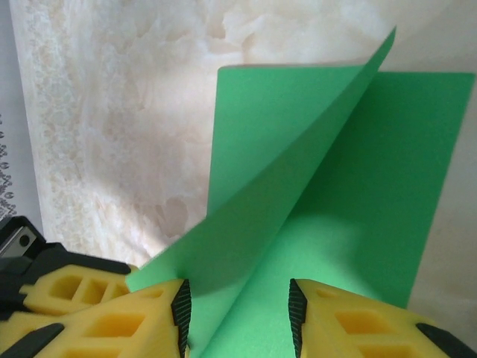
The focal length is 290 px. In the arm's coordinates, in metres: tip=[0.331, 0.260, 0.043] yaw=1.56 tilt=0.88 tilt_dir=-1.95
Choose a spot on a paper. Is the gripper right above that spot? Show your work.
Paper: at (280, 117)
Where the gripper would land: (300, 263)
Error right in the image ≈ -0.012 m
Error up in the image ≈ 0.056 m
Image right, in the arm's axes = (cos(yaw), sin(yaw)) = (cos(1.56), sin(1.56)) = (0.011, 1.000)
Image up, in the arm's axes = (-sin(yaw), cos(yaw)) = (-1.000, 0.011)
Move = error right × image right + error up × image up = -0.012 × (0.011, 1.000) + 0.056 × (-1.000, 0.011) = (-0.056, -0.011) m
Goal = tip + move = (0.331, 0.260) + (-0.056, -0.011) = (0.275, 0.249) m
Length of the move = √((-0.056)² + (-0.011)²) = 0.057 m
Lined up (within 0.02 m)? 0.057 ≥ 0.02, so no
